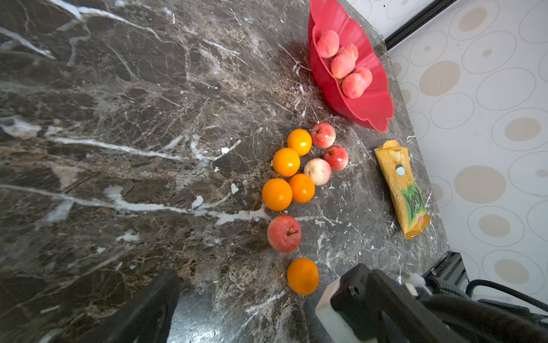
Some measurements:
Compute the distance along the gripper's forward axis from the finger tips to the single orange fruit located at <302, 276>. 6.5 centimetres.
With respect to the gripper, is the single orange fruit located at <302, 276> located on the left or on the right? Right.
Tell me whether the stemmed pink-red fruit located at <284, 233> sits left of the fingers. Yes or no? No.
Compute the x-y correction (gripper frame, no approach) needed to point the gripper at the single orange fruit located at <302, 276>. 3.1 centimetres right / 8.6 centimetres down.
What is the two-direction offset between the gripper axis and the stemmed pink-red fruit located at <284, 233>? 1.3 centimetres right / 4.8 centimetres down.
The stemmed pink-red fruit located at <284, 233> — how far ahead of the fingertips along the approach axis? 7.9 centimetres.
